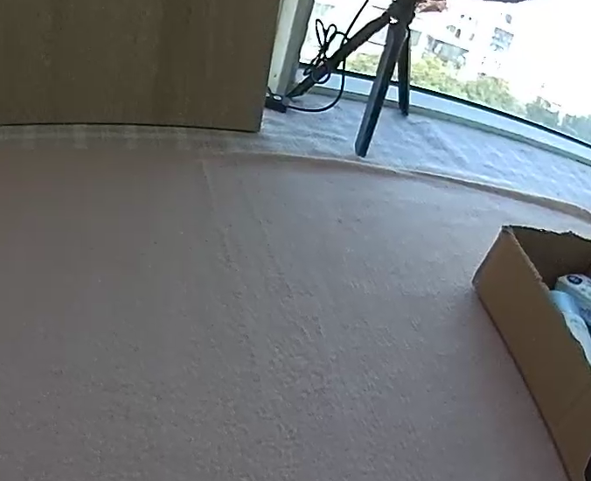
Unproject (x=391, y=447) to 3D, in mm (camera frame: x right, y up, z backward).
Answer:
(62, -119, -303)

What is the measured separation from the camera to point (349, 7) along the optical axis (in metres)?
0.65

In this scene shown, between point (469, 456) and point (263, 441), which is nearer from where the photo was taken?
point (263, 441)

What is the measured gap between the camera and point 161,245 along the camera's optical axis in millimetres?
380

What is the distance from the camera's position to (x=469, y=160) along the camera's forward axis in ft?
2.28

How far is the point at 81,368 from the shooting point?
0.916ft

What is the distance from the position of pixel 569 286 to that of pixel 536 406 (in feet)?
0.46

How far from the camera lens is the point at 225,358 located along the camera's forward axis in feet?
1.04

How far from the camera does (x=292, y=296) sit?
14.87 inches

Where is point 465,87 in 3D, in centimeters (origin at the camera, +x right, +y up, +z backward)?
(28.1, 25.2, -81.8)

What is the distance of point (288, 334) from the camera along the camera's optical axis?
13.70 inches

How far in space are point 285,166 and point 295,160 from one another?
1.8 centimetres

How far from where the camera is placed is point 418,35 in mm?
741

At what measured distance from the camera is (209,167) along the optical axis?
48.1 cm

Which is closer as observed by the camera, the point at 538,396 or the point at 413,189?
the point at 538,396

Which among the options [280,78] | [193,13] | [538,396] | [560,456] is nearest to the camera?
[560,456]

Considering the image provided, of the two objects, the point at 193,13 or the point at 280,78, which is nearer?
the point at 193,13

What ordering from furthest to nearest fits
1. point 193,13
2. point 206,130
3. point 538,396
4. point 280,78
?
point 280,78, point 206,130, point 193,13, point 538,396

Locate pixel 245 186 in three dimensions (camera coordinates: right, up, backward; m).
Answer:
(-0.042, 0.047, -0.471)

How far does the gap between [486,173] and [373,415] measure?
465mm

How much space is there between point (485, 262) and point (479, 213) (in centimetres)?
15.1

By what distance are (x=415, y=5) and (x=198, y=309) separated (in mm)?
449

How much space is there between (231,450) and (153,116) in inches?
14.07
